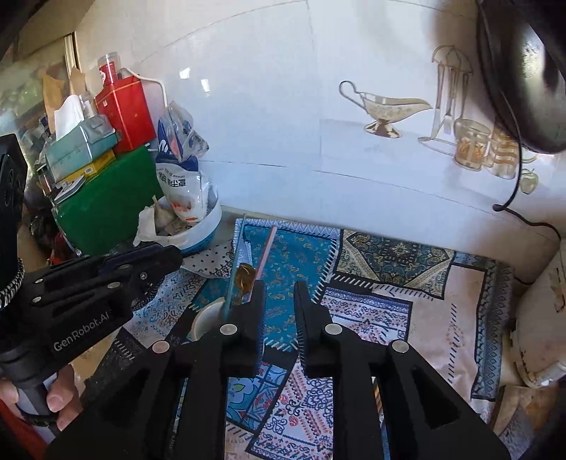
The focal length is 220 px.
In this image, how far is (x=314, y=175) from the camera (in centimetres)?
37.2

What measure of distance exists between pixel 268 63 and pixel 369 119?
174 mm

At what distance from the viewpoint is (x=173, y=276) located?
1.420 feet

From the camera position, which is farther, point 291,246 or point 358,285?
point 291,246

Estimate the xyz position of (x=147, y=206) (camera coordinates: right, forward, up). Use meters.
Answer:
(-0.326, 0.482, 0.070)

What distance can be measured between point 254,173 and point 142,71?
15.50 inches

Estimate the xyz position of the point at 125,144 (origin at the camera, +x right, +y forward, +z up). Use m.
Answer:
(-0.372, 0.408, 0.220)

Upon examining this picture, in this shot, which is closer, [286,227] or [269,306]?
[269,306]

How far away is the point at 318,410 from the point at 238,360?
284 mm

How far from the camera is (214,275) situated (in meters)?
0.431

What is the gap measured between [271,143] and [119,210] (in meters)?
0.378

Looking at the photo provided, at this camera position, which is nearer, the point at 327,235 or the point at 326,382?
the point at 326,382

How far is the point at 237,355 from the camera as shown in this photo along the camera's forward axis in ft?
0.209

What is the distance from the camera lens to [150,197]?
485 mm

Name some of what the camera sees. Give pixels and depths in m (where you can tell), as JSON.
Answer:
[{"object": "pink-handled utensil", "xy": [264, 256]}, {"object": "teal-handled utensil", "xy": [235, 261]}, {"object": "gold spoon", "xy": [246, 276], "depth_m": 0.261}]

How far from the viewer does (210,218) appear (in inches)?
17.16

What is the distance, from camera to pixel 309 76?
9.97 inches

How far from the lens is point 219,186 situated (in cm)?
49.6
